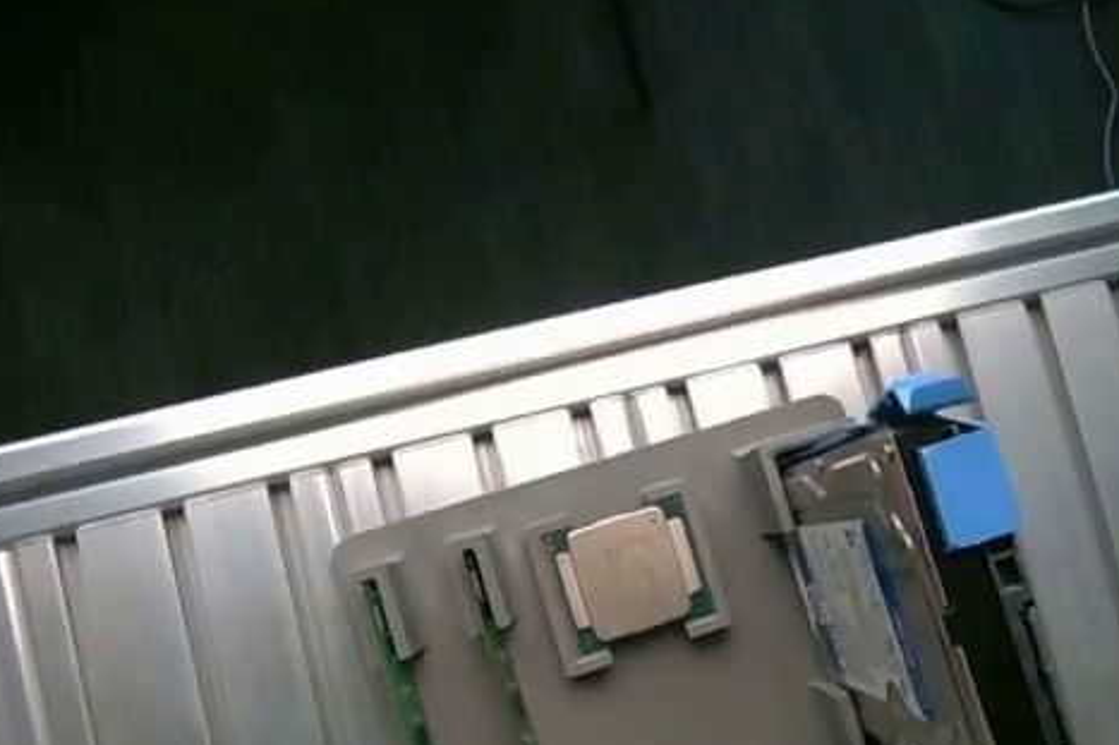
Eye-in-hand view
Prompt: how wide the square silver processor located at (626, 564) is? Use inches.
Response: 1.5 in.

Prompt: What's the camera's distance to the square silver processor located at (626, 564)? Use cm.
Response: 35.1 cm.

